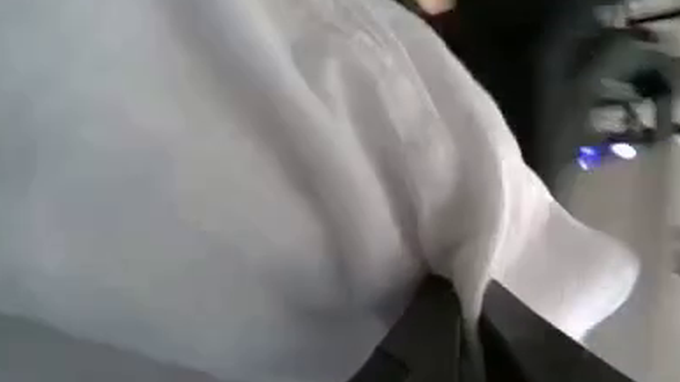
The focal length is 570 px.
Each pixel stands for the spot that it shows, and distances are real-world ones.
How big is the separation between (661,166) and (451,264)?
0.834 feet

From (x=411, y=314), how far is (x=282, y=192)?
48 millimetres

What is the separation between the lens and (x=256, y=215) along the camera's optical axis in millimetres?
122

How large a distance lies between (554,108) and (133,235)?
0.139 meters

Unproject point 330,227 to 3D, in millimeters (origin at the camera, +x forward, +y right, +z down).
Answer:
(118, -2, 8)

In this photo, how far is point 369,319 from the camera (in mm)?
118

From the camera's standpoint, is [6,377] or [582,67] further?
[582,67]

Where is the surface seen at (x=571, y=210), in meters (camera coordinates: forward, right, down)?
(0.333, 0.142, 0.012)

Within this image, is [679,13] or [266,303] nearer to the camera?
[266,303]

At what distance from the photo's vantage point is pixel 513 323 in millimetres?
78

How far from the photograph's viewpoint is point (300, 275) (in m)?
0.120

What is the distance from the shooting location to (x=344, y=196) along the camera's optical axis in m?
0.115

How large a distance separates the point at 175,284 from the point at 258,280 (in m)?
0.018

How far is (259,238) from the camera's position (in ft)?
0.399

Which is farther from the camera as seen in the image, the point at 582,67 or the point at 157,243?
the point at 582,67

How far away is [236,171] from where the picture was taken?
124 millimetres

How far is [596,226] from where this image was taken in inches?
12.30

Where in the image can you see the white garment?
(104,122)
